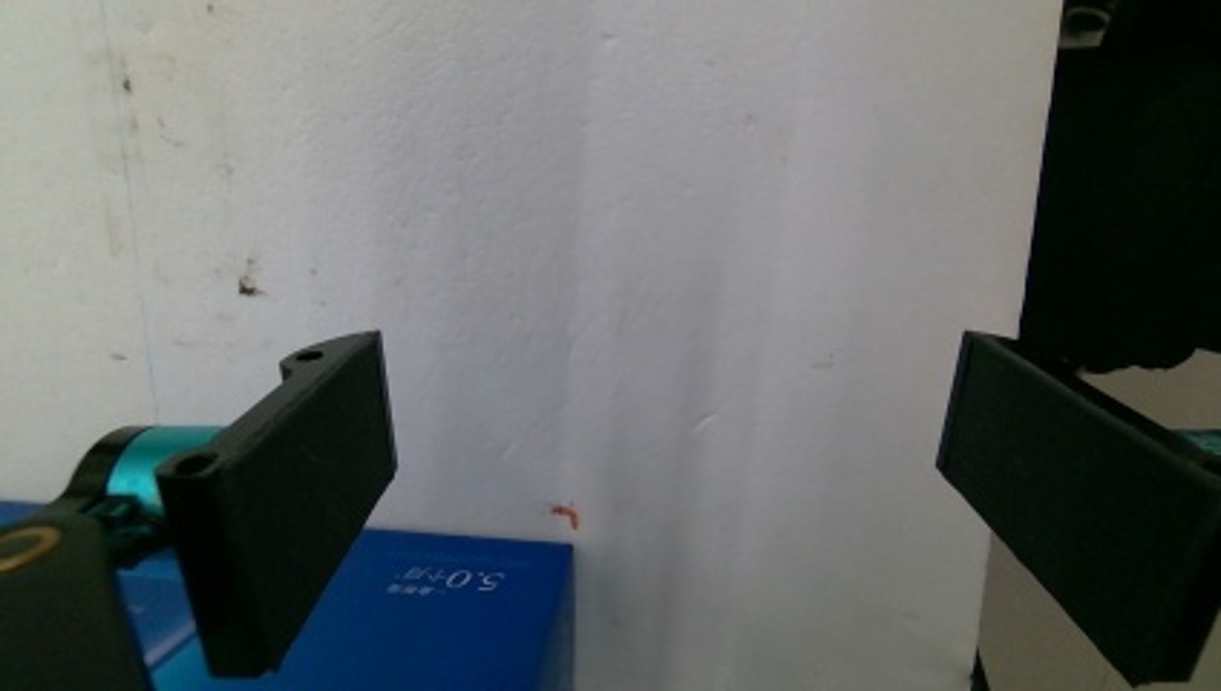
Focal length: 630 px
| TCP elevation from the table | 93 mm |
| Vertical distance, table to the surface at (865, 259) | 0 mm |
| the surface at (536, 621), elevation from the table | 40 mm |
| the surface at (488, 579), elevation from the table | 23 mm |
